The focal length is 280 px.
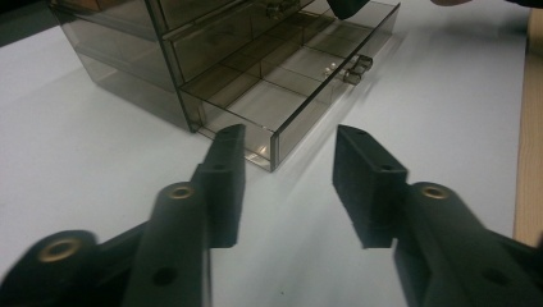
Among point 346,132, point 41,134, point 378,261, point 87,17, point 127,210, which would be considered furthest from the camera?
point 41,134

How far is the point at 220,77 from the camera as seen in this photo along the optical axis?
198mm

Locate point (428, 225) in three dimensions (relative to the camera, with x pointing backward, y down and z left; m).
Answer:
(-0.062, 0.016, -0.036)

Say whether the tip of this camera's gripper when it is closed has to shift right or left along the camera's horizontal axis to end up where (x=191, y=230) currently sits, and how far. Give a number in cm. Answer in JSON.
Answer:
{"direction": "left", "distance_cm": 2.8}

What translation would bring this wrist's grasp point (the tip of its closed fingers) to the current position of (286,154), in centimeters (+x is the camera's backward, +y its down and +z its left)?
(-6.7, -0.6, 0.0)

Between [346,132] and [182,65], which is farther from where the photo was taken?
[182,65]

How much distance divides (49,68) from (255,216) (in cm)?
28.3

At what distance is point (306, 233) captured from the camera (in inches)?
5.62

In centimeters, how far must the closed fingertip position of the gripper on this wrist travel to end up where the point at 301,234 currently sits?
4.7

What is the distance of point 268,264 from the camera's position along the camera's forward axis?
0.132m

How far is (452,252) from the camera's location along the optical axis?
0.179 feet

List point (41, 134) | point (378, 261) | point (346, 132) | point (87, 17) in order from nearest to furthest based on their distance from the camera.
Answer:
point (346, 132), point (378, 261), point (87, 17), point (41, 134)

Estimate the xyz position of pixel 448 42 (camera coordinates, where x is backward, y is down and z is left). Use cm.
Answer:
(-27.8, -11.2, -18.1)

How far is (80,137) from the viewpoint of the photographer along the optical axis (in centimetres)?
20.4

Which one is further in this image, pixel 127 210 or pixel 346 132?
pixel 127 210

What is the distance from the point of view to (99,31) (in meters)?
0.184

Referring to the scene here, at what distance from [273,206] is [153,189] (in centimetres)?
7.4

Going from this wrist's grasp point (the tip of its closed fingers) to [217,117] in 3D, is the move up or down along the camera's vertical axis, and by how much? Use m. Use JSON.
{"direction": "up", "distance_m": 0.030}

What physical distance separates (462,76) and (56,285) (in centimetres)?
29.1

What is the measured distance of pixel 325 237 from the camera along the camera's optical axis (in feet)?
0.462

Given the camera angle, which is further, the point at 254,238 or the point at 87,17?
the point at 87,17

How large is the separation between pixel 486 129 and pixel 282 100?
14.5 centimetres

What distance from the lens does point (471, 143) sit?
0.595 ft

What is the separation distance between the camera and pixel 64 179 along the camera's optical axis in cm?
17.7

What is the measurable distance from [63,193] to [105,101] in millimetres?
97

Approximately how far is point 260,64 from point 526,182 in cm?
19.6

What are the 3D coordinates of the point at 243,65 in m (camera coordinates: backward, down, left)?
(-0.215, -0.068, 0.020)
